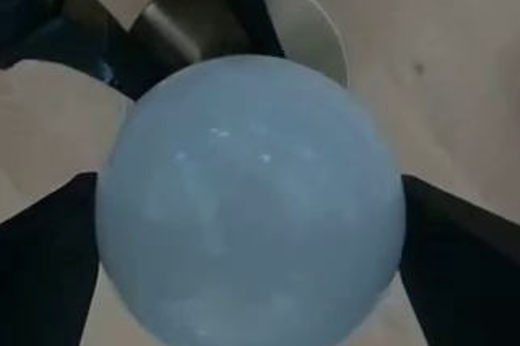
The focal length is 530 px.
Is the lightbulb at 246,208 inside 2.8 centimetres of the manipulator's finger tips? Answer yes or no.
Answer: Yes.
